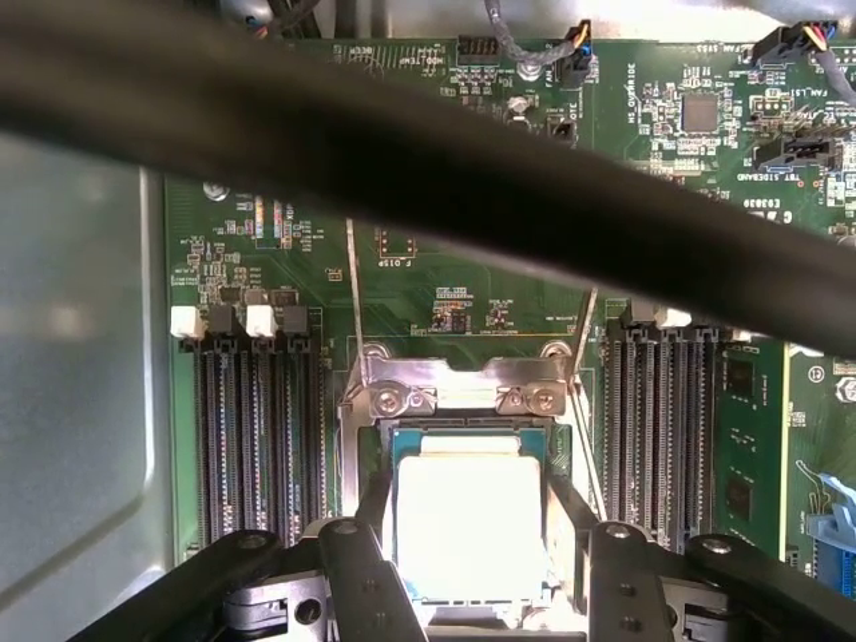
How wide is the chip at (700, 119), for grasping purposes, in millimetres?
Around 11 mm.
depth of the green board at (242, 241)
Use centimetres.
Around 15.8 cm.
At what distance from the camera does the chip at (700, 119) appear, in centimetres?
Around 15.8 cm.
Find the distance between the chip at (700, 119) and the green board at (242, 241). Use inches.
Around 5.6 in.
